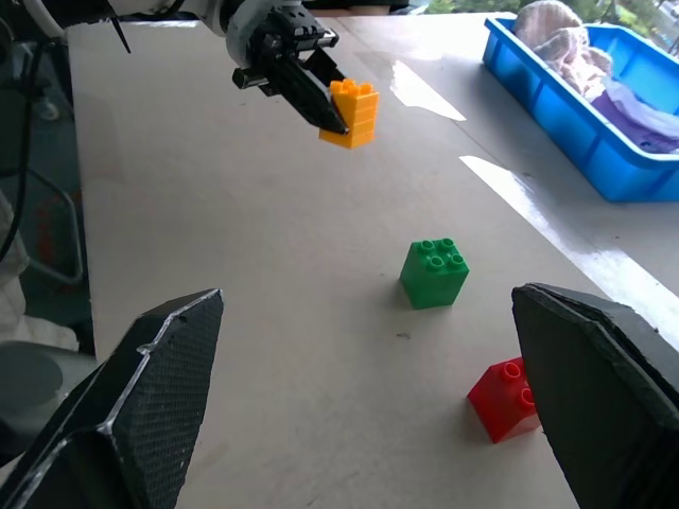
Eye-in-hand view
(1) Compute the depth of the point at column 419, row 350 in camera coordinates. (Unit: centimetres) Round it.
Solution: 27 centimetres
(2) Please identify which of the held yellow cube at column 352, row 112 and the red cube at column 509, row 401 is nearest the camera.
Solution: the red cube
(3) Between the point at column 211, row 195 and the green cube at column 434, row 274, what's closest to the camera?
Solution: the green cube at column 434, row 274
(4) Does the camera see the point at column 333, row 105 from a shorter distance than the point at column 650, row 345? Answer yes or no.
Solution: no
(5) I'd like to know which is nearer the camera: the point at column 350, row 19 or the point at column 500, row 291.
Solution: the point at column 500, row 291
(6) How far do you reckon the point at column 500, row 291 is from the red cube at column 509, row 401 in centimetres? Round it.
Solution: 11 centimetres
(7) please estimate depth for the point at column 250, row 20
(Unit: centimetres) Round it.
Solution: 28 centimetres
